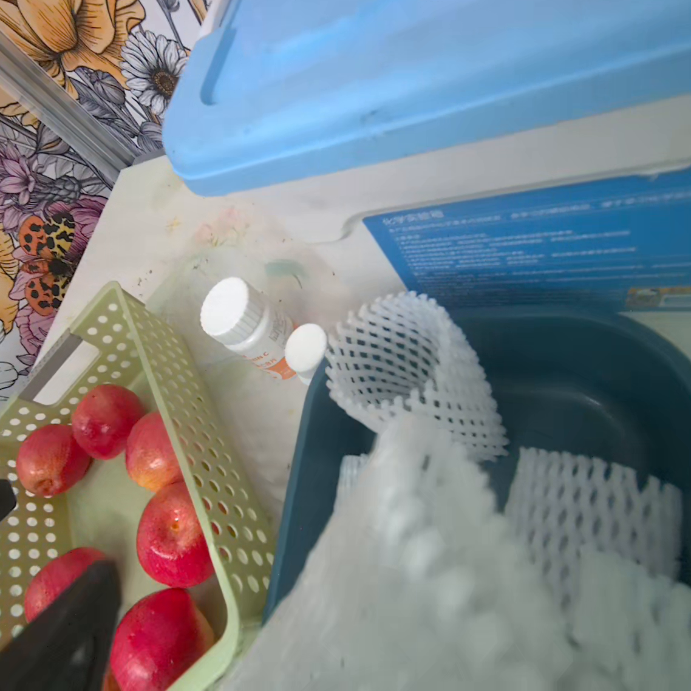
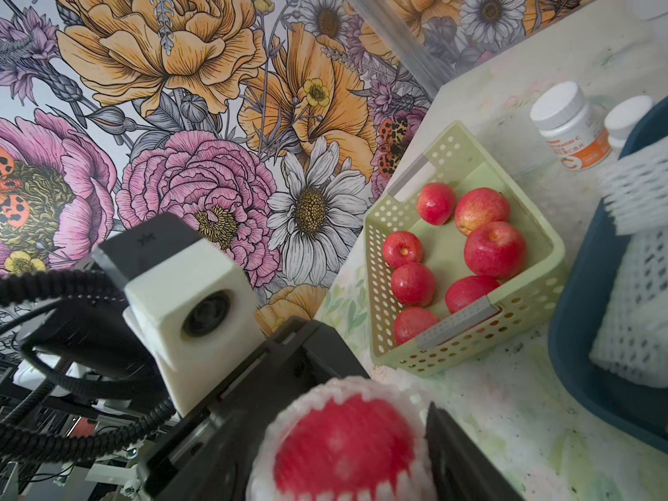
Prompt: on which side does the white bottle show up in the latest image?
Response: right

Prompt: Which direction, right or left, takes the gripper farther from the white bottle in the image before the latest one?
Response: right

